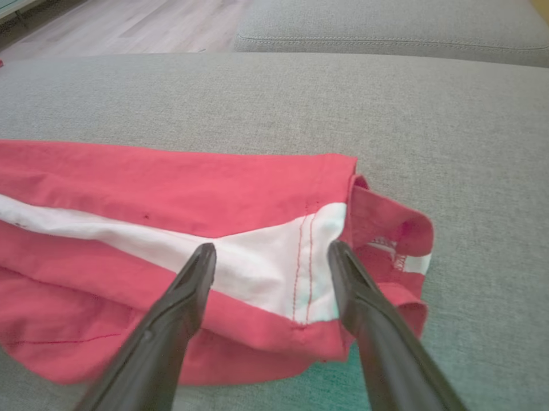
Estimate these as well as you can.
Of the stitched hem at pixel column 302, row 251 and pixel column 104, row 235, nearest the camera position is the stitched hem at pixel column 302, row 251.
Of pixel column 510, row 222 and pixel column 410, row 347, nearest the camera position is pixel column 410, row 347.
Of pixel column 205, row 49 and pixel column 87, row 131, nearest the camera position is pixel column 87, row 131.
